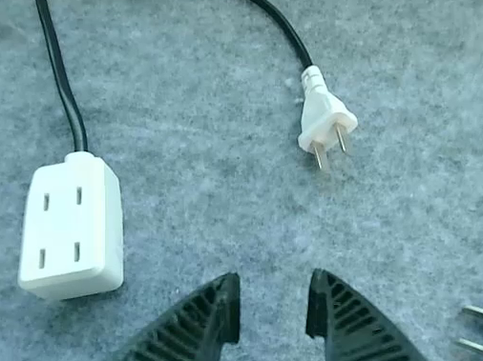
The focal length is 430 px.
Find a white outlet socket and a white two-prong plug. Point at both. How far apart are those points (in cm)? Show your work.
White outlet socket: pixel (70, 226), depth ≈ 15.2 cm
White two-prong plug: pixel (325, 122), depth ≈ 17.1 cm
Gap across the image ≈ 10.0 cm
Depth gap = 17.1 − 15.2 = 1.9 cm
Total distance = √(gap across the image² + depth gap²) = √(10.0² + 1.9²) = 10.2 cm
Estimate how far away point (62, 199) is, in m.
0.16
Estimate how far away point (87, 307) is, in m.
0.16
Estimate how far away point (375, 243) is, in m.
0.17
